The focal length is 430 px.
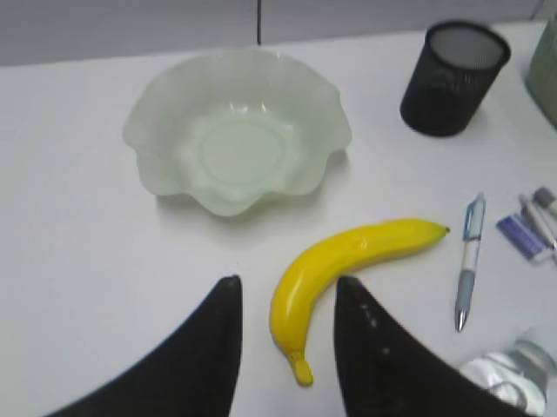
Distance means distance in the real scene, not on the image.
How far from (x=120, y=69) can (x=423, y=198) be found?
0.38m

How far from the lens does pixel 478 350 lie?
34.6 centimetres

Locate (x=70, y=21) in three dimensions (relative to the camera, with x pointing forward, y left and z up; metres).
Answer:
(0.489, 0.237, 0.194)

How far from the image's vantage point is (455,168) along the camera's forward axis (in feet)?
1.47

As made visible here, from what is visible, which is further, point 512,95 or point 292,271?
point 512,95

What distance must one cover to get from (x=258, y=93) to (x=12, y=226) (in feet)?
0.91

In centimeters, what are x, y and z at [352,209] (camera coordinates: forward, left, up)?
(41.7, -7.1, -1.7)

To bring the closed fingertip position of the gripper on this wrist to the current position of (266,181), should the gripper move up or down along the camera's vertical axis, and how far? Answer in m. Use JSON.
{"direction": "up", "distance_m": 0.043}

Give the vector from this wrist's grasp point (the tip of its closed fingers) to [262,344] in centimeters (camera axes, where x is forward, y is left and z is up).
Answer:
(22.3, 1.6, -9.0)

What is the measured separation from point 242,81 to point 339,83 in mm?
123

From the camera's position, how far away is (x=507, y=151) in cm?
46.4

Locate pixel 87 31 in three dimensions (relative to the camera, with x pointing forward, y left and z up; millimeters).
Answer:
(503, 223, 187)

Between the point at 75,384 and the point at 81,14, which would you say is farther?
the point at 81,14

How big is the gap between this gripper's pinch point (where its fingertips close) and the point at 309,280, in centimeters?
22.9

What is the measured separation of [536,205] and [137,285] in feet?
1.26

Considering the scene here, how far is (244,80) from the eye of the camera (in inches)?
18.76

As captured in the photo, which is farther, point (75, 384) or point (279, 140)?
point (279, 140)

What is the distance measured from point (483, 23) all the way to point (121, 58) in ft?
1.62

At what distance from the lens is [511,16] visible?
0.60m

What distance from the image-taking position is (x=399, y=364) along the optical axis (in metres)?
0.08

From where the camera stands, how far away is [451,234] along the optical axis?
404mm

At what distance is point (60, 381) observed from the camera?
1.067 ft

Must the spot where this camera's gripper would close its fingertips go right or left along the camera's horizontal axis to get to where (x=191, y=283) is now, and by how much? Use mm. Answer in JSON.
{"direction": "left", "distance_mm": 78}

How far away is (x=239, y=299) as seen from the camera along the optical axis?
110mm

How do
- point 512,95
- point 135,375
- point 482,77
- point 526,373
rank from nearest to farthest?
point 135,375, point 526,373, point 482,77, point 512,95

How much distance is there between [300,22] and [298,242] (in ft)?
1.01

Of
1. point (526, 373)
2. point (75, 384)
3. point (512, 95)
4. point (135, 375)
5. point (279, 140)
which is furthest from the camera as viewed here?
point (512, 95)
